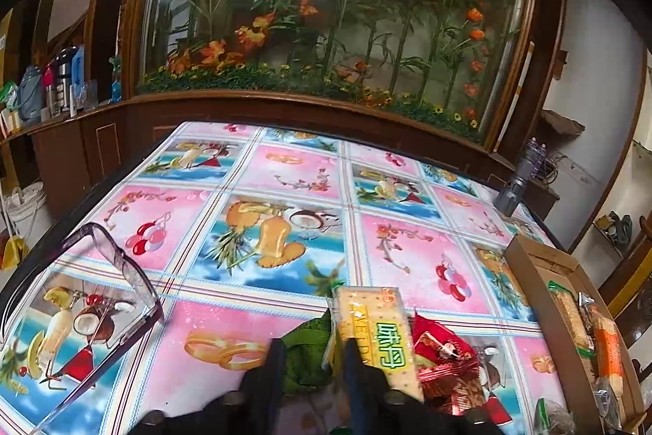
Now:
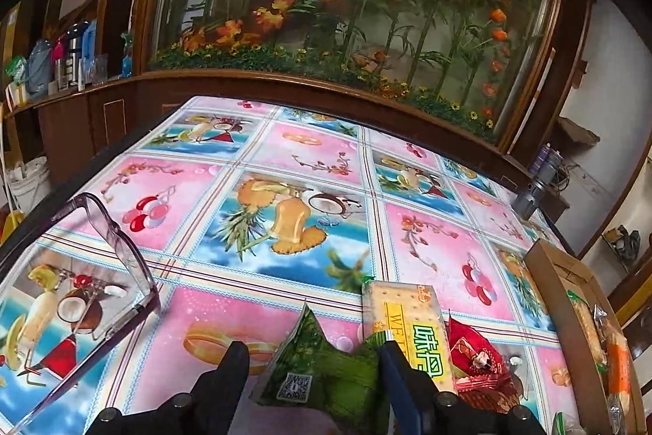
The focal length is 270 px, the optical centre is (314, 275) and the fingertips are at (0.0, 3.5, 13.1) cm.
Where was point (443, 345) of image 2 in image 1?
[406, 339]
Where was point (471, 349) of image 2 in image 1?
[436, 341]
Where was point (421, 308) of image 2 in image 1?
[386, 308]
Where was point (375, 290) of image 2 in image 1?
[342, 294]
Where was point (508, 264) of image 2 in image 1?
[485, 261]
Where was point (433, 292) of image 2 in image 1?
[398, 293]
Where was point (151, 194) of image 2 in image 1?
[149, 220]
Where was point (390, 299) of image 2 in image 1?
[356, 302]
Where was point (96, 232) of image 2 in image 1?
[103, 256]
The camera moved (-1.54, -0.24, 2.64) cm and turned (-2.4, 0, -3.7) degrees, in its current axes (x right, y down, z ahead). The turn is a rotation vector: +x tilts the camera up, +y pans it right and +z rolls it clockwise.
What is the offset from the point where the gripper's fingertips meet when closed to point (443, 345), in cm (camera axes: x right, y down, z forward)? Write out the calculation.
Match in image 1: (406, 339)
Lens distortion: too large to triangulate
Estimated depth ≈ 13.8 cm
Right of the camera ≈ 7.4 cm
Down from the camera ≈ 4.0 cm
From the fingertips = (right, down, depth) - fingertips = (7.4, 4.0, 13.8) - (0.0, 3.5, 13.1) = (7.4, 0.5, 0.7) cm
Would the fingertips close on that exact spot? no
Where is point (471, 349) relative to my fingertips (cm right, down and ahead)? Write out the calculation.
Match in image 1: (436, 341)
Lens distortion: too large to triangulate
Estimated depth ≈ 14.2 cm
Right of the camera ≈ 9.8 cm
Down from the camera ≈ 4.6 cm
From the fingertips = (right, down, depth) - fingertips = (9.8, 4.6, 14.2) - (0.0, 3.5, 13.1) = (9.8, 1.1, 1.1) cm
Would the fingertips close on that exact spot? no
